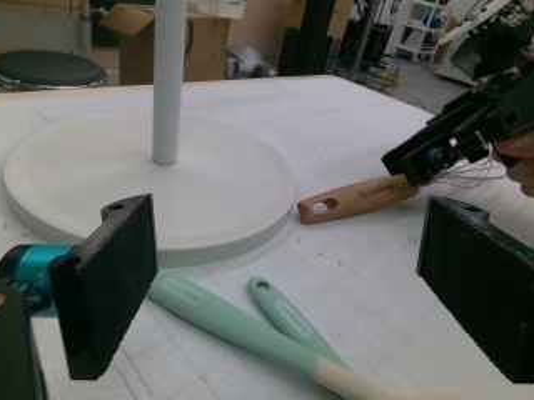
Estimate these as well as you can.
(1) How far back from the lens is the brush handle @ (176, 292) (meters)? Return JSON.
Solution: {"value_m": 0.178}
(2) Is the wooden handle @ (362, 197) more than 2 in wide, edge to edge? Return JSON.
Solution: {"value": false}
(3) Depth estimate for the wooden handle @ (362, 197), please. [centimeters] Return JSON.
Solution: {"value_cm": 27.9}
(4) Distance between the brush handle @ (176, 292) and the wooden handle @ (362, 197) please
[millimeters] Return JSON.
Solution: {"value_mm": 166}
